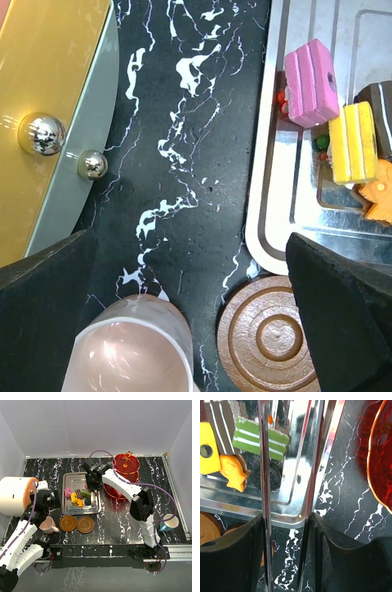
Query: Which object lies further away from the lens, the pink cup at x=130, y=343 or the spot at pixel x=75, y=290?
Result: pink cup at x=130, y=343
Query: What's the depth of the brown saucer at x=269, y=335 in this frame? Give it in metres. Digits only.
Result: 0.279
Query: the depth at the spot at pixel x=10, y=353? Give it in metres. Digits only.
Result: 0.081
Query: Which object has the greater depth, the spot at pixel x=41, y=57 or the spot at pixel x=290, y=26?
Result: spot at pixel x=290, y=26
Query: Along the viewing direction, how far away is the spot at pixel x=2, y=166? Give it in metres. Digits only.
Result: 0.151
